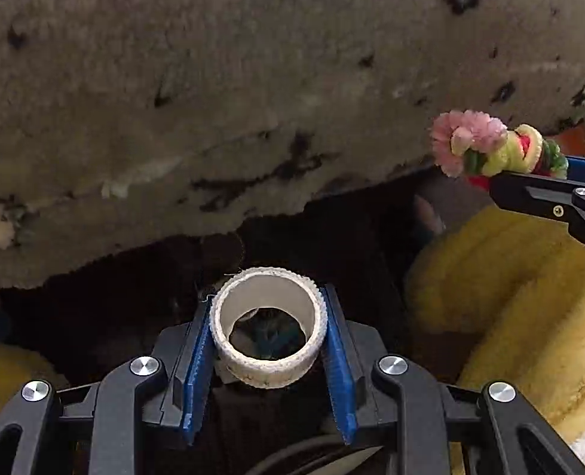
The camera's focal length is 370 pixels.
Tell me how far into the scene the spot at pixel (0, 333) sits, measured from the camera. I need it in mm. Roughly is fine. Tell me briefly.
Answer:
The spot at pixel (0, 333) sits about 331 mm away.
Find which of the spot at pixel (6, 398) and the spot at pixel (103, 152) lies farther from the camera. Tell me briefly.
Answer:
The spot at pixel (6, 398) is farther.
What's the range from the camera to the spot at pixel (368, 116)? I need it in mm. Roughly is fine. Tell me briefly.
Answer:
I'd say 202 mm.
What's the length of the vector from the spot at pixel (556, 180) to the spot at pixel (517, 92)? I need it in mm. Roughly is fine. Tell me briefly.
Answer:
Close to 171 mm.
distance from camera to the spot at pixel (556, 180)? I need it in mm. Roughly is fine. Tell me briefly.
Answer:
The camera is 127 mm from the spot at pixel (556, 180).
Looking at this photo, would you say the spot at pixel (517, 92) is nearer to the camera than the spot at pixel (276, 468)? (Y/N)
Answer:
Y
